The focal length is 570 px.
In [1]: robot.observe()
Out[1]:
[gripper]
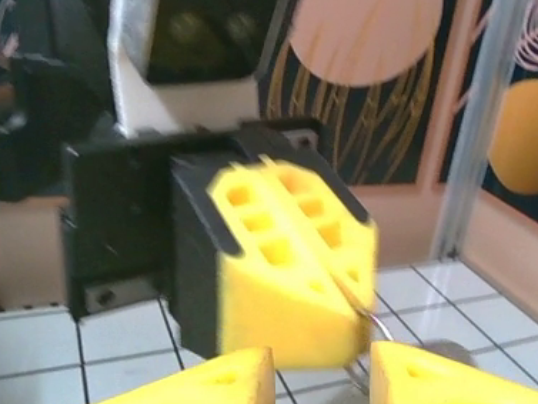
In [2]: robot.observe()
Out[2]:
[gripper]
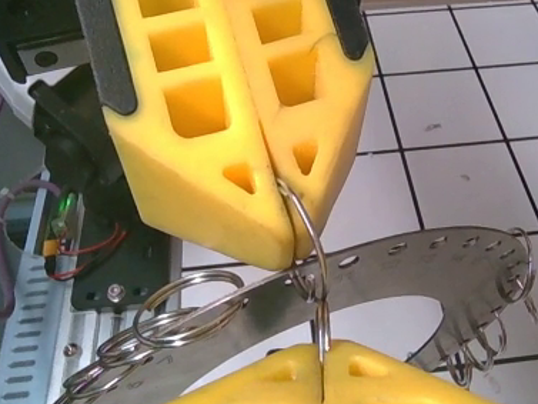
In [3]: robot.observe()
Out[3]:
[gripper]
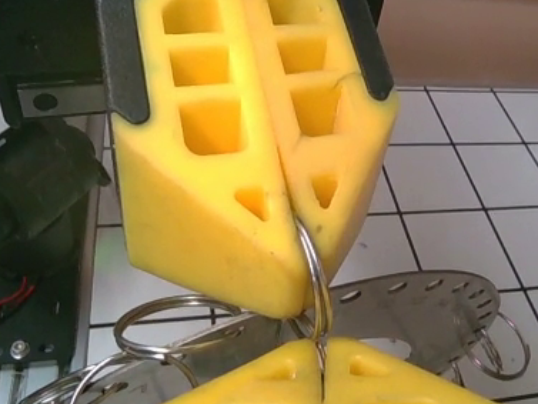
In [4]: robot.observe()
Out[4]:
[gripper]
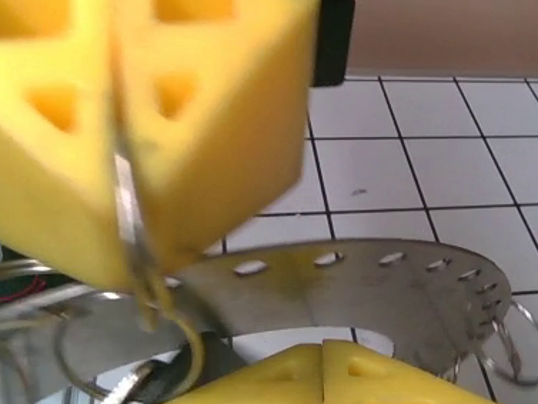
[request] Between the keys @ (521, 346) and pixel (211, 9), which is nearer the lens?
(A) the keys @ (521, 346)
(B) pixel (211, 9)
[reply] B
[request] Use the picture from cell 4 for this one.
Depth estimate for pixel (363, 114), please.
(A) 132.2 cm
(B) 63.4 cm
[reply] B
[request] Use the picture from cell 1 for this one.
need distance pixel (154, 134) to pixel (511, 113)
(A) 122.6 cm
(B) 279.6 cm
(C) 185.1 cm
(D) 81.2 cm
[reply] D
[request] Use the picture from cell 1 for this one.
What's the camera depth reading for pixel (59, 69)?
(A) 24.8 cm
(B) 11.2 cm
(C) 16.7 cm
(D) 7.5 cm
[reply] A
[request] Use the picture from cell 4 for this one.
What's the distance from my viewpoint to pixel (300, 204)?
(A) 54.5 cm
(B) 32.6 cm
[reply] A
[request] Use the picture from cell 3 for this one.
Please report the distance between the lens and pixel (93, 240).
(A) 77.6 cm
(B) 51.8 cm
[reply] B
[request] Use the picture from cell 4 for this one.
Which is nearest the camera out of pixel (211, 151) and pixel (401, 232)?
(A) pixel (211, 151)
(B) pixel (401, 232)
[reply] A
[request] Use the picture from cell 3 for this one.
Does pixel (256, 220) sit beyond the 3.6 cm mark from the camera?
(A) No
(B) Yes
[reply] B
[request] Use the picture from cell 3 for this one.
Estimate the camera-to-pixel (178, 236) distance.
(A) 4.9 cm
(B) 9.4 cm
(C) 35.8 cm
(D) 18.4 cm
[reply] B
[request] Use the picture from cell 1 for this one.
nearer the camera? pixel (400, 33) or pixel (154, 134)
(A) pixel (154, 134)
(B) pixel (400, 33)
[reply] A
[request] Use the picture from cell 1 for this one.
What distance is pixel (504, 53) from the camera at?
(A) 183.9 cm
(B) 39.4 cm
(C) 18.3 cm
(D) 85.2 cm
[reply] D
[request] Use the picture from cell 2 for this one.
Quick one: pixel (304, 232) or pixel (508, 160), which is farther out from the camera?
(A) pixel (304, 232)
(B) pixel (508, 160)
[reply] B
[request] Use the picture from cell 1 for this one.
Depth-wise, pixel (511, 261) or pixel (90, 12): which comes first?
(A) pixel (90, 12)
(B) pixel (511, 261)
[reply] A
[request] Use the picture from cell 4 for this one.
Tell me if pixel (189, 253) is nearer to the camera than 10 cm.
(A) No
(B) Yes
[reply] B
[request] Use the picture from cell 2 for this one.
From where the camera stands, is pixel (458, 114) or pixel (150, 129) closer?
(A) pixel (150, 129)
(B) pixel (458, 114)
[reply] A
